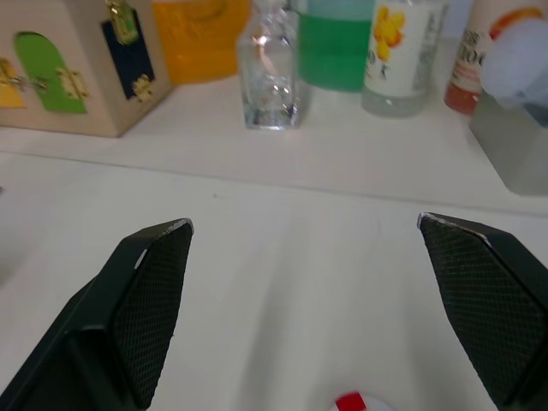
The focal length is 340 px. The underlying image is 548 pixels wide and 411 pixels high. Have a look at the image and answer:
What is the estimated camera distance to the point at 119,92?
1.076ft

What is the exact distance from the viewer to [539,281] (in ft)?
0.203

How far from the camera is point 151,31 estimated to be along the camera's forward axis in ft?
1.181

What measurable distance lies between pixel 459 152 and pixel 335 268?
6.57 inches

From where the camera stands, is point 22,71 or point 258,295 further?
point 22,71

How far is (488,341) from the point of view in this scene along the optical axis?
71 millimetres

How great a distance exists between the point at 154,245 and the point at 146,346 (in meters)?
0.021

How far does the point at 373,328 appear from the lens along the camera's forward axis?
17.3 cm

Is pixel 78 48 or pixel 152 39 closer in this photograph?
pixel 78 48

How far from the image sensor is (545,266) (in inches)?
2.57

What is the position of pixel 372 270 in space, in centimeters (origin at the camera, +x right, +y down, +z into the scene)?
(6.0, 4.0, 20.0)

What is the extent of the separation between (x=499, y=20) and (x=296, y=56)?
170 mm

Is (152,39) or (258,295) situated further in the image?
(152,39)

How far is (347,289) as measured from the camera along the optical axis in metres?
0.192

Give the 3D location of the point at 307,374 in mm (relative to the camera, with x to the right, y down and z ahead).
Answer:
(17, 81, 159)

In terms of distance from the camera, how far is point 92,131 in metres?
0.333

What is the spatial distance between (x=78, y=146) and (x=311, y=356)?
0.295 metres

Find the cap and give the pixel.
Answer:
(359, 402)
